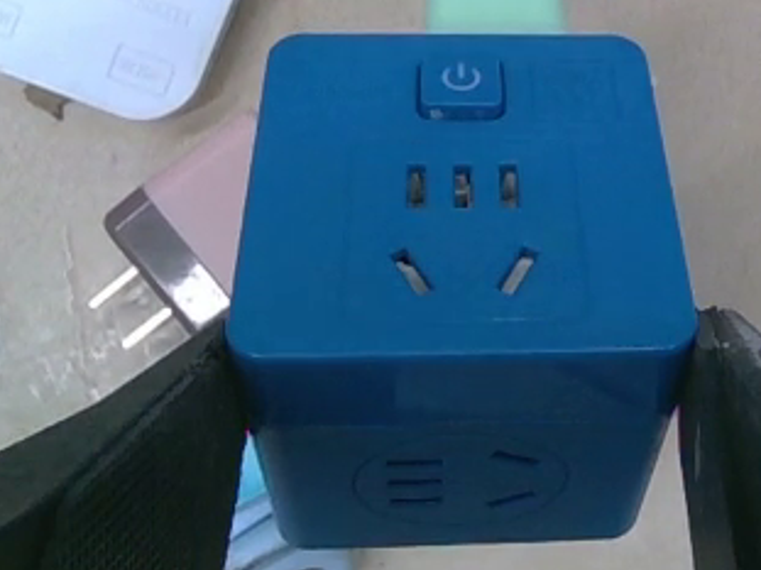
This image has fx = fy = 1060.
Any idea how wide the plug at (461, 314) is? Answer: about 5.8 cm
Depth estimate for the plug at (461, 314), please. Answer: about 13.0 cm
